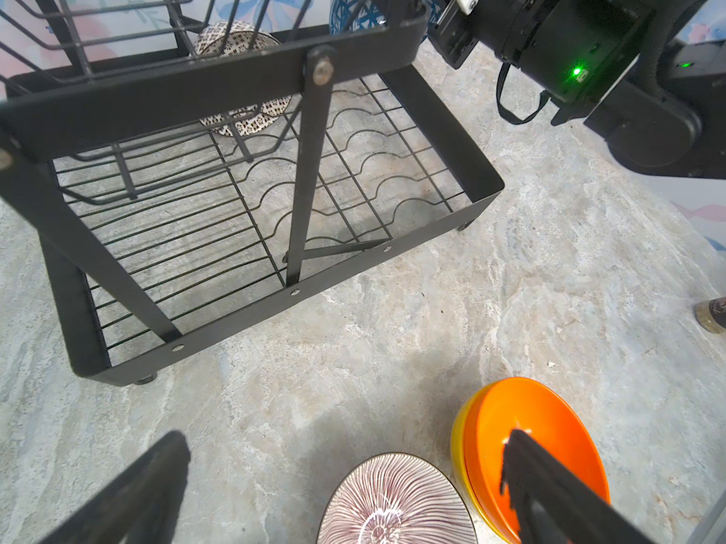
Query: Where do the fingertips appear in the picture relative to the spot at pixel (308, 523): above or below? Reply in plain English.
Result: In the picture, the fingertips are above the spot at pixel (308, 523).
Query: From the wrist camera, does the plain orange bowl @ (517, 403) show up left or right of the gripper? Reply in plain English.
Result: I'd say right.
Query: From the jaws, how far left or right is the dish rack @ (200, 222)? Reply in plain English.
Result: Something like 0.150 m to the left.
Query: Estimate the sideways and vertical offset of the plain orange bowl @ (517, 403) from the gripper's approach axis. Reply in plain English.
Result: Go 0.144 m to the right and 0.133 m down.
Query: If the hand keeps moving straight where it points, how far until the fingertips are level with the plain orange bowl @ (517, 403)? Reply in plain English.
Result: 0.129 m forward.
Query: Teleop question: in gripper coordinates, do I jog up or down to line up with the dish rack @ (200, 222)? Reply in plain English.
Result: For pointing at the dish rack @ (200, 222), the required vertical shift in the gripper's frame is down.
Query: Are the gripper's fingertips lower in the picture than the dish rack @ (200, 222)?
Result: Yes.
